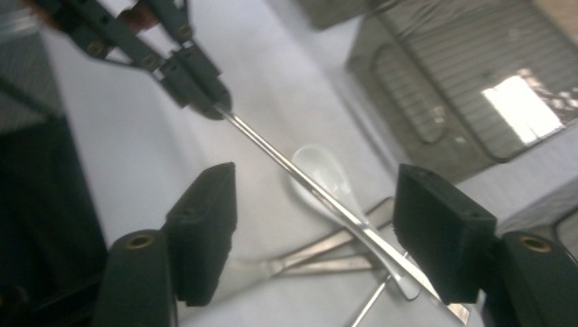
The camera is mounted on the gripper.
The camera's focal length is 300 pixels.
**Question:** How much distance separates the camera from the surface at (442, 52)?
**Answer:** 303 mm

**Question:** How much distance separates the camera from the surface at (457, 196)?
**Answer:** 80 mm

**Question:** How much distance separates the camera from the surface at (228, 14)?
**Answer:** 302 mm

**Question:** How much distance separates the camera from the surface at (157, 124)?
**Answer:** 252 mm

